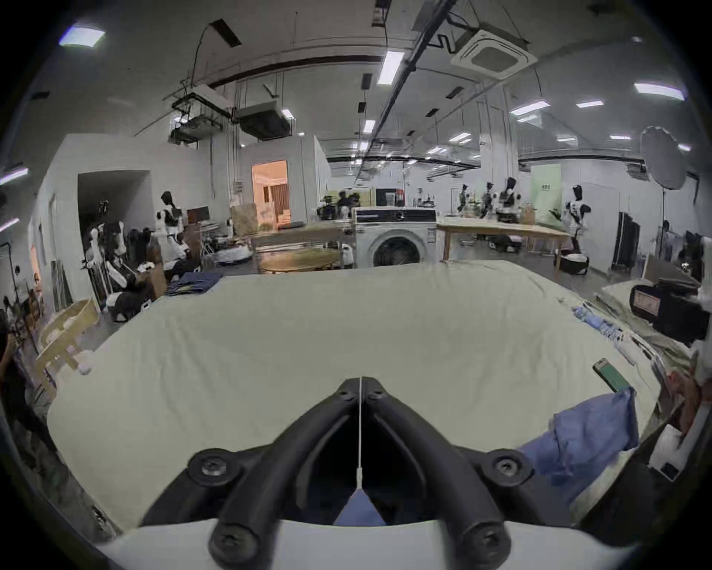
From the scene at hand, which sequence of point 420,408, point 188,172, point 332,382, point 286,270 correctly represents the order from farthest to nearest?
point 188,172 → point 286,270 → point 332,382 → point 420,408

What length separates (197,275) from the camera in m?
0.911

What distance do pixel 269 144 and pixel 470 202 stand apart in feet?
20.362

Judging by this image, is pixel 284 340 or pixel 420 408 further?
pixel 284 340

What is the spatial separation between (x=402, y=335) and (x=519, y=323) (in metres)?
0.363

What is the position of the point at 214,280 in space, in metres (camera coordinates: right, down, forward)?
(-0.701, -0.027, 0.897)

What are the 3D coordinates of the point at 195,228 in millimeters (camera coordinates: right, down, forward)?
(-3567, -1272, 3698)

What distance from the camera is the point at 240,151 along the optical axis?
15.609 ft

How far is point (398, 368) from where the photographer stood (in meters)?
0.396

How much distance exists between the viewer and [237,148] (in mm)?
4625

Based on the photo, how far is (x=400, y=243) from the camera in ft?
4.762

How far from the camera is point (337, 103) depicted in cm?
593.7

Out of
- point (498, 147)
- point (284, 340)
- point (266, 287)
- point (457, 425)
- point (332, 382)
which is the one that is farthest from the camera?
point (498, 147)

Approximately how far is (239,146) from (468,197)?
7024mm

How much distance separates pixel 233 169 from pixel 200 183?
1027 millimetres

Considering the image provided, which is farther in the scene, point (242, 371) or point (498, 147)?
point (498, 147)

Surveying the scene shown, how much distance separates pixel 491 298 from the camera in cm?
65.2

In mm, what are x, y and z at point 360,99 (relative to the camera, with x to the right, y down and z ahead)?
(150, -6904, 5832)

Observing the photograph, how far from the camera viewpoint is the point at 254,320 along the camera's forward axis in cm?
58.5

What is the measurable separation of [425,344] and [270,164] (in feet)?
21.495

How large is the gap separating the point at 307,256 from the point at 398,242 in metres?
0.869

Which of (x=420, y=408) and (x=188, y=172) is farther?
(x=188, y=172)

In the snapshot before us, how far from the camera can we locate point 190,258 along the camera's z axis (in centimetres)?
281.8
